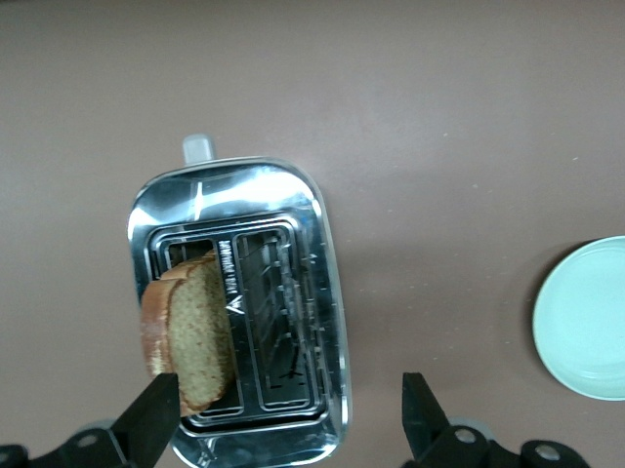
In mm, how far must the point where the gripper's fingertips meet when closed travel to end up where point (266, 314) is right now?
148

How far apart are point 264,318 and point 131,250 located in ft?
0.374

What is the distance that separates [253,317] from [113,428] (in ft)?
0.586

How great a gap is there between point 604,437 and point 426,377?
23.9 cm

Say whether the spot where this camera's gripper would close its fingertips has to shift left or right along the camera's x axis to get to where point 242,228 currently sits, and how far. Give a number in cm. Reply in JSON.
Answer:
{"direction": "left", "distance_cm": 4.3}

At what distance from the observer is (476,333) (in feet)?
1.534

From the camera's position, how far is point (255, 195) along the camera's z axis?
0.274 metres

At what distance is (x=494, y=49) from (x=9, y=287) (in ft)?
2.167

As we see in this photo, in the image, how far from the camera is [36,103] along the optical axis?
45.3 centimetres

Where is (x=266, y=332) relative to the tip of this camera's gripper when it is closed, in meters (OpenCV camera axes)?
(-0.030, 0.014, 0.142)

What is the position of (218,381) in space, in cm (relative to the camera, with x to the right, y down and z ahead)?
(-7.7, 11.3, 29.7)

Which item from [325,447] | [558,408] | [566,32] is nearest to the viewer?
[325,447]

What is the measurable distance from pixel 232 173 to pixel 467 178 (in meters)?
0.298

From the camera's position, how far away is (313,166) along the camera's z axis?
452 mm

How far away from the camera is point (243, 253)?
0.287 metres

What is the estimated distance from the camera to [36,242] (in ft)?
1.541

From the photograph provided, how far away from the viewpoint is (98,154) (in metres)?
0.457

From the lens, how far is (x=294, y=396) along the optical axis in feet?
0.980

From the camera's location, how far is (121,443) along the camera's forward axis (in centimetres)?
11.0

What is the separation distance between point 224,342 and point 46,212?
32.1 centimetres

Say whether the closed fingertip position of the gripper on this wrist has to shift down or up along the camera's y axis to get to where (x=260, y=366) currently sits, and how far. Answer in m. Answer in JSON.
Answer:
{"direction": "down", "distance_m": 0.038}

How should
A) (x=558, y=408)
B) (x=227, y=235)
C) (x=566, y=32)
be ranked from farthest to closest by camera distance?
(x=558, y=408)
(x=566, y=32)
(x=227, y=235)

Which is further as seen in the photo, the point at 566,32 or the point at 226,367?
the point at 566,32

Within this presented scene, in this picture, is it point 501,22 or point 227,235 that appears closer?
point 227,235

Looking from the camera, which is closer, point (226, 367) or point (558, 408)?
point (226, 367)

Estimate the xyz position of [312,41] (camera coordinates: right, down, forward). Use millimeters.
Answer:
(-5, -229, 438)

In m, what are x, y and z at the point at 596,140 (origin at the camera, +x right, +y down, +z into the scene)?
(0.329, -0.115, 0.440)
